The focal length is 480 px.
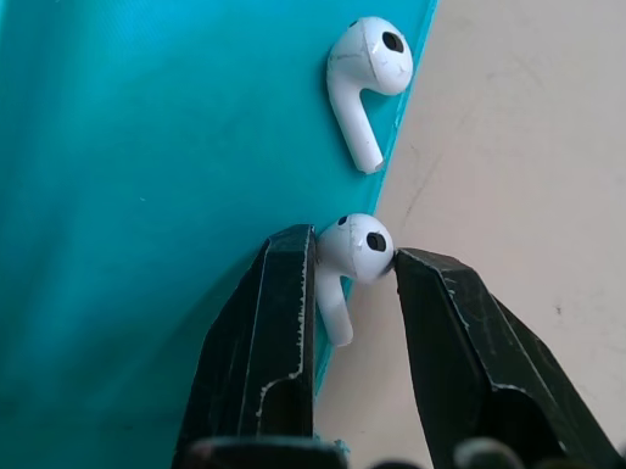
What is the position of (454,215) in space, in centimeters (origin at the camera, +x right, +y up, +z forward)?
(3.9, 0.5, 13.1)

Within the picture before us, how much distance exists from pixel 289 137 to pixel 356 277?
0.105 feet

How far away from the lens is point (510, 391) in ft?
0.201

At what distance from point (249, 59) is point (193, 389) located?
0.064 meters

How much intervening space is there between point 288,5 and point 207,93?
0.083 feet

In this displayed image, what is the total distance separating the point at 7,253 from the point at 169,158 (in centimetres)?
3.1

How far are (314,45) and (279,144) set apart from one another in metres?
0.023

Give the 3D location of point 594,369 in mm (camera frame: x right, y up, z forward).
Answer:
(95, -46, 160)

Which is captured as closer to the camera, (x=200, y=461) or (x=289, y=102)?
(x=200, y=461)

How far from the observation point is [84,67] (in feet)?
0.262

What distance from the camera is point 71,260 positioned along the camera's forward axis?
0.271 ft

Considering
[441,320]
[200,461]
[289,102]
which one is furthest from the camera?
[289,102]

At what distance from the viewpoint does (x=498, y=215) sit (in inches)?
5.43

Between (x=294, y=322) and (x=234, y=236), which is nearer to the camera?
(x=294, y=322)

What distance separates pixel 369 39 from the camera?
0.096 m

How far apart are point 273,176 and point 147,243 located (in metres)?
0.029

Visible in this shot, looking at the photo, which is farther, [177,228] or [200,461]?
[177,228]

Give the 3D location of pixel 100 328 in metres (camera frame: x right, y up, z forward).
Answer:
(-0.038, -0.017, 0.087)

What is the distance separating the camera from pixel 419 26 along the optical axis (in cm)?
11.4

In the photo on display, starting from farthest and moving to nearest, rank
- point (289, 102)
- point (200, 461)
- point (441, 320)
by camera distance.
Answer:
point (289, 102) → point (441, 320) → point (200, 461)

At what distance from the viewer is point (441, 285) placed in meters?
0.076

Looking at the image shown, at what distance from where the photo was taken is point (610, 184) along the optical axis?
157 millimetres

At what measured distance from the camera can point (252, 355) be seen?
6.3cm
